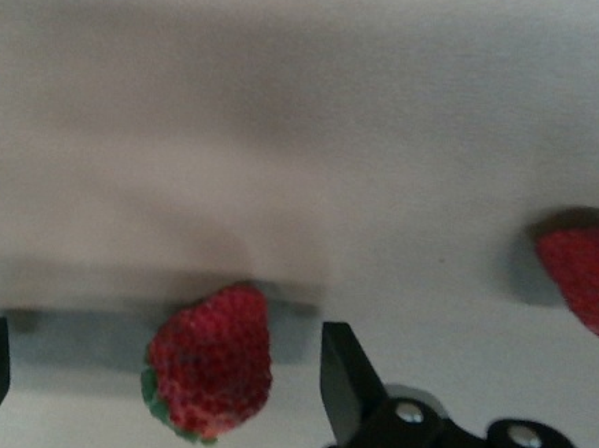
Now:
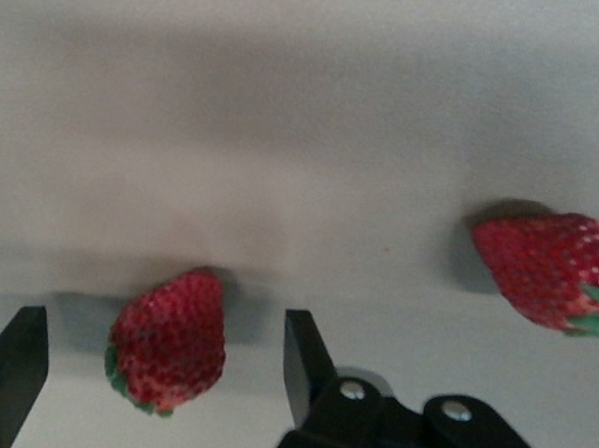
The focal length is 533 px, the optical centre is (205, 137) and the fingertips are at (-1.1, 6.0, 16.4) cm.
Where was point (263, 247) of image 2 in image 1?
[309, 259]
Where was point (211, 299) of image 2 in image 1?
[257, 318]
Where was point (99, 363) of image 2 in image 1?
[129, 385]
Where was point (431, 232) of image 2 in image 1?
[490, 242]
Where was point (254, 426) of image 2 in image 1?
[293, 444]
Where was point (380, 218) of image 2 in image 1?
[436, 228]
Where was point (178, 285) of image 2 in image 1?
[221, 303]
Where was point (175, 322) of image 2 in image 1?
[221, 344]
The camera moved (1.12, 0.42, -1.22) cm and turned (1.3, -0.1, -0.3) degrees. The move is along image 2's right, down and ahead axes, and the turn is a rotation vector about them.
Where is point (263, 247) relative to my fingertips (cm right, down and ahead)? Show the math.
In image 1: (309, 259)
Lens distortion: small
Corrected for the turn = (309, 259) rotated by (-1.3, 0.1, 0.3) degrees = (310, 272)
Disparity in x = 310 − 263 = 47 px
Pixels from centre = 310 − 205 = 105 px
Depth = (focal length × move right − pixels from centre × move ahead) / disparity = (533 × 1.12 − 105 × (-1.22)) / 47 = (596.96 − (-128.1)) / 47 = 725.06 / 47 = 15.4 cm
Right of the camera = (x − centre x) × depth / focal length = (263 − 205) × 15.4 / 533 = 1.7 cm
Down from the camera = (y − centre y) × depth / focal length = (247 − 137) × 15.4 / 533 = 3.2 cm
From the fingertips = (right, down, depth) − fingertips = (1.7, 3.2, 15.4) − (-1.1, 6.0, 16.4) = (2.8, -2.8, -1.0) cm
If I closed now, would that point be between the fingertips? no
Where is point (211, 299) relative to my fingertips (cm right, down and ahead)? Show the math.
In image 1: (257, 318)
Lens distortion: small
Corrected for the turn = (257, 318) rotated by (-1.3, 0.1, 0.3) degrees = (257, 332)
Disparity in x = 257 − 211 = 46 px
Pixels from centre = 257 − 205 = 52 px
Depth = (focal length × move right − pixels from centre × move ahead) / disparity = (533 × 1.12 − 52 × (-1.22)) / 46 = (596.96 − (-63.44)) / 46 = 660.4 / 46 = 14.4 cm
Right of the camera = (x − centre x) × depth / focal length = (211 − 205) × 14.4 / 533 = 0.2 cm
Down from the camera = (y − centre y) × depth / focal length = (299 − 137) × 14.4 / 533 = 4.4 cm
From the fingertips = (right, down, depth) − fingertips = (0.2, 4.4, 14.4) − (-1.1, 6.0, 16.4) = (1.3, -1.6, -2.0) cm
If I closed now, would that point be between the fingertips? no
